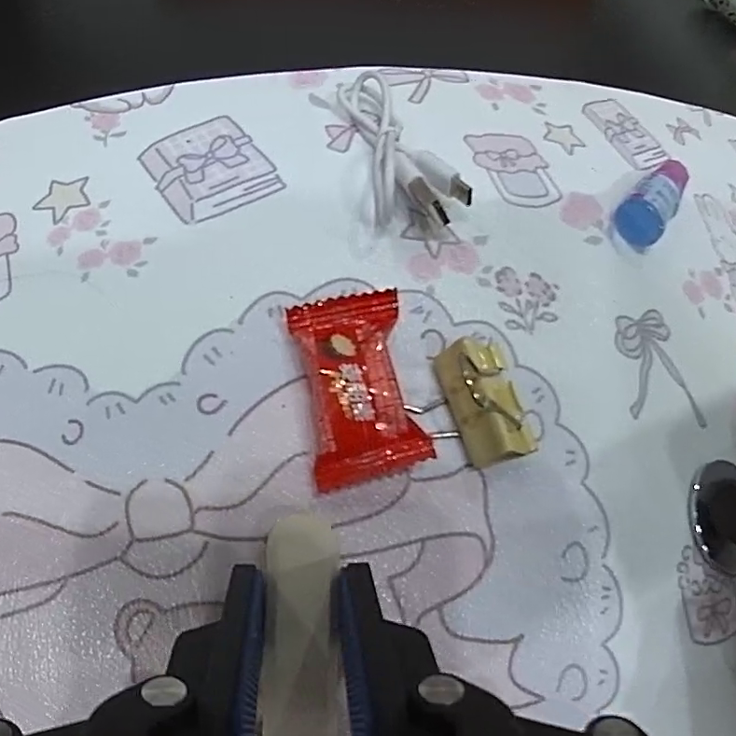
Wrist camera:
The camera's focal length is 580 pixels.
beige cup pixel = Not in view.
the red sweet wrapper camera depth = 131 mm.
white patterned mat pixel = (192, 264)
the gold binder clip estimated length = 32 mm.
